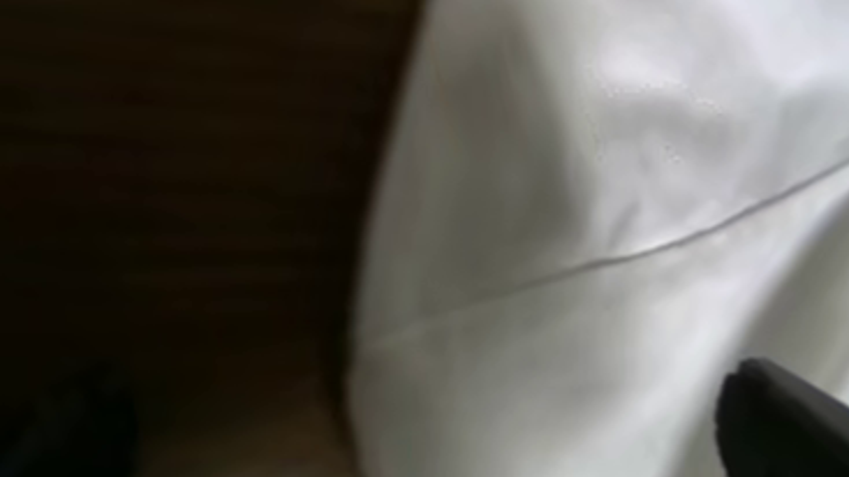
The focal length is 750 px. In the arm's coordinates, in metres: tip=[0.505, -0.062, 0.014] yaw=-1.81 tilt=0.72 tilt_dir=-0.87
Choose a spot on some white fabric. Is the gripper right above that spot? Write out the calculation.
White fabric: pixel (783, 123)
Where the gripper would land: (357, 369)
Gap right in the picture ≈ 0.097 m
Gap up in the picture ≈ 0.044 m
Picture right, in the arm's axes = (cos(yaw), sin(yaw)) = (cos(-1.81), sin(-1.81)) = (-0.237, -0.972)
Picture up, in the arm's axes = (-sin(yaw), cos(yaw)) = (0.972, -0.237)
Move = gap right * picture right + gap up * picture up = 0.097 * (-0.237, -0.972) + 0.044 * (0.972, -0.237) = (0.020, -0.105) m
Goal = tip + move = (0.505, -0.062) + (0.020, -0.105) = (0.525, -0.167) m
Length of the move = sqrt(0.020^2 + (-0.105)^2) = 0.107 m
Lined up (within 0.02 m)? 0.107 >= 0.02, so no
